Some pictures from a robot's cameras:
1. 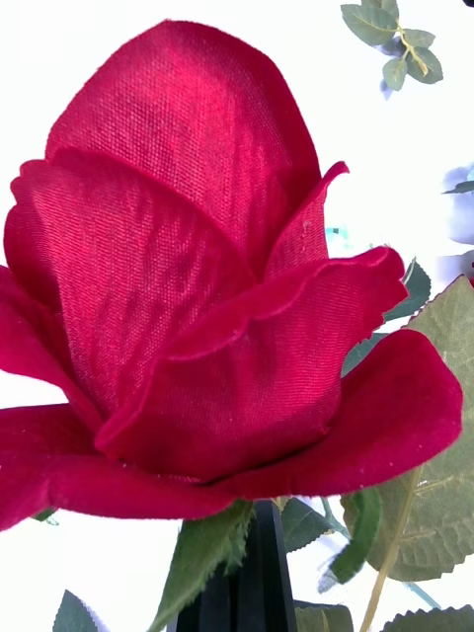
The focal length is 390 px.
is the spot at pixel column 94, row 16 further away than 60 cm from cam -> no
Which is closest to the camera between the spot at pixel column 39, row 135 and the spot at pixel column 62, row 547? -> The spot at pixel column 62, row 547, I think.
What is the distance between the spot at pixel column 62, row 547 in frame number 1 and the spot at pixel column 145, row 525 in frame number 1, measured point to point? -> Somewhere around 5.2 cm.
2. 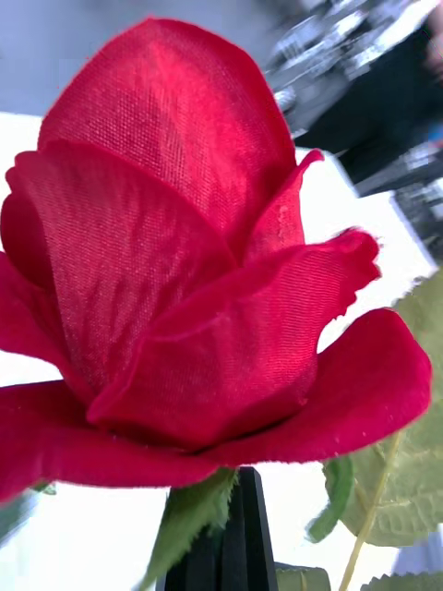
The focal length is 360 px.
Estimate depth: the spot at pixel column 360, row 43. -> It's 192.8 cm away.
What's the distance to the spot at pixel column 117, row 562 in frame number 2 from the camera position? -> Close to 29.5 cm.
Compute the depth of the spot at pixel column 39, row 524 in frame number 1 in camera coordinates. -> 24.0 cm from the camera.
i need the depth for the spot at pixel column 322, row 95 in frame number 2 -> Approximately 230.0 cm.
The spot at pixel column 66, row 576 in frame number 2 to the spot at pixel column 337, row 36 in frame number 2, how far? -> Approximately 242.6 cm.
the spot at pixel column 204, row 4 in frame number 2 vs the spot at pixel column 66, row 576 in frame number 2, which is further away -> The spot at pixel column 204, row 4 in frame number 2 lies farther out.
